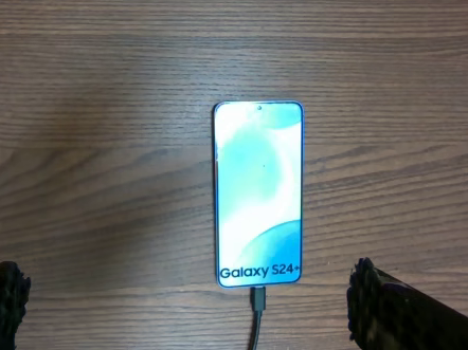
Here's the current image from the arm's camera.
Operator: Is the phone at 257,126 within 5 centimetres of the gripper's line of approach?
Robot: no
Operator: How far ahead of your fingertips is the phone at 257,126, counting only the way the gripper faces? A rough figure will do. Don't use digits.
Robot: twenty centimetres
